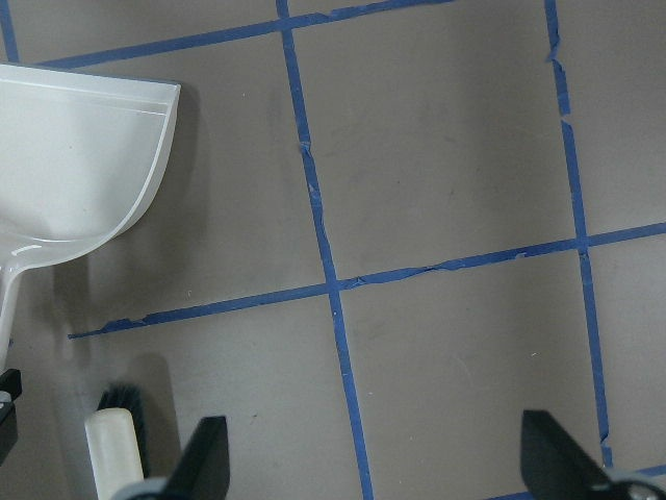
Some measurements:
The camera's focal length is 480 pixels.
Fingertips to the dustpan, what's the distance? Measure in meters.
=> Measured from the fingertips, the dustpan is 0.392 m away.
